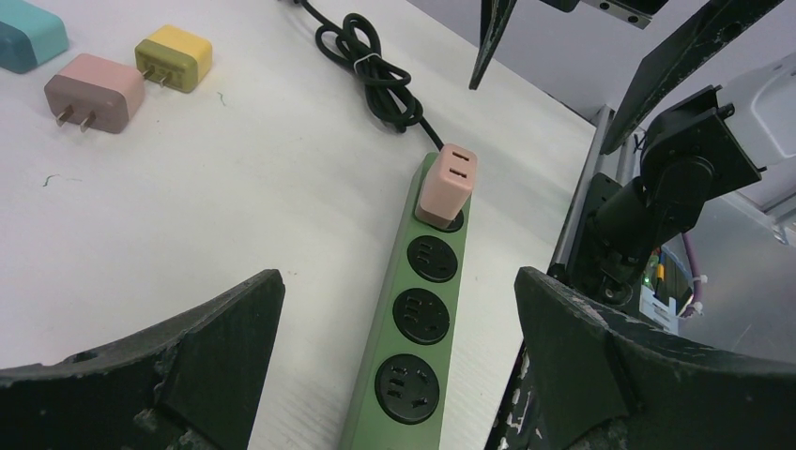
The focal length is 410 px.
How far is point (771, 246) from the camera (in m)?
0.54
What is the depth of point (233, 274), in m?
0.25
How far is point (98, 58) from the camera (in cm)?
27.8
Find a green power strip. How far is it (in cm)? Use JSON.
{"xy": [393, 421], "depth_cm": 20.4}
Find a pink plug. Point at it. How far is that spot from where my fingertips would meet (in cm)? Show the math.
Where the fingertips would meet: pixel (399, 277), depth ≈ 14.9 cm
Pink plug: pixel (449, 182), depth ≈ 25.9 cm
Forward = object depth - fingertip depth = 25.9 - 14.9 = 11.0 cm
Right of the fingertips ≈ 3.1 cm
Down from the fingertips ≈ -4.7 cm
Total distance = √(forward² + right² + down²) = √(11.0² + 3.1² + (-4.7)²) = 12.4 cm
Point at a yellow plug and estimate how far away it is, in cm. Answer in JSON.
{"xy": [173, 53], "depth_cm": 30.5}
